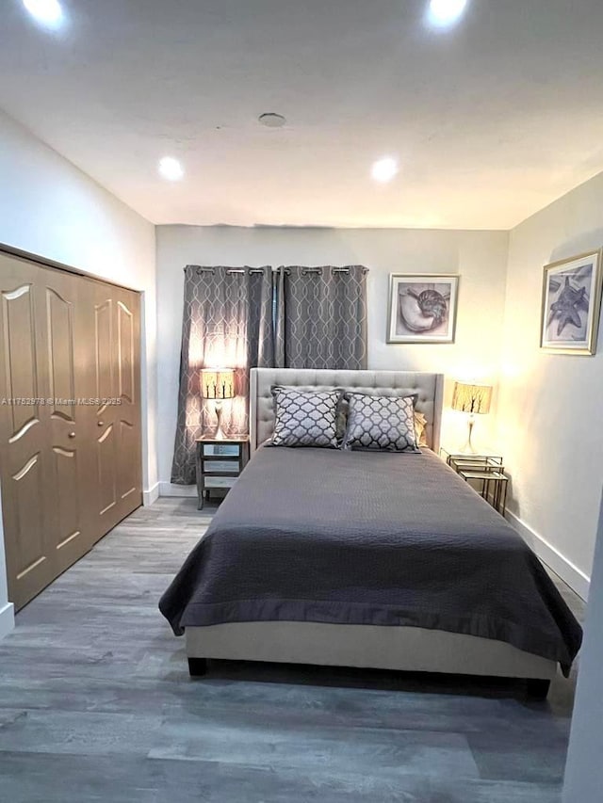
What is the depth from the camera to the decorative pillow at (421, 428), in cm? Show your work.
Edge pixels: (420, 411), (421, 446)
Physical span across the view: about 28.6 cm
Span in pixels = sqrt((421 - 420)^2 + (446 - 411)^2) = 35 px
Focal length: about 430 px
Depth = focal length * physical span / span in pixels = 430 * 28.6 / 35 = 351.4 cm
